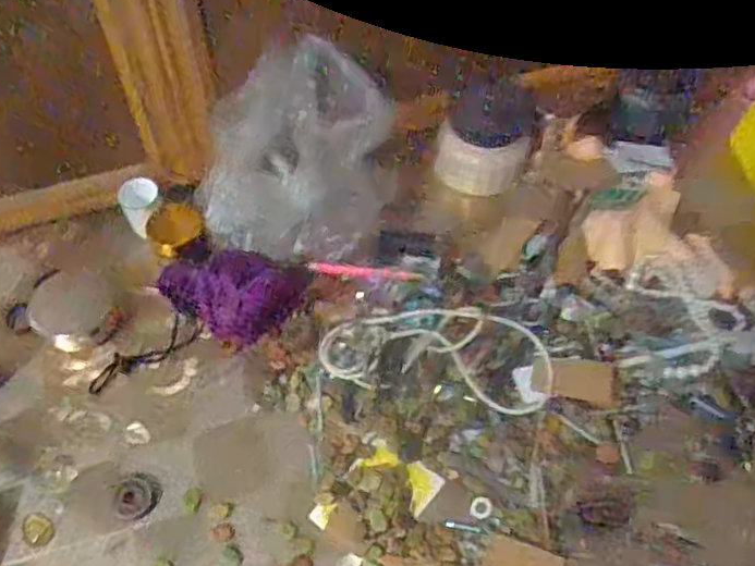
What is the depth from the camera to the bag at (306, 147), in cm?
57.8
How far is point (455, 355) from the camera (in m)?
0.53
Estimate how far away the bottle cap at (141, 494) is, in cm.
53.6
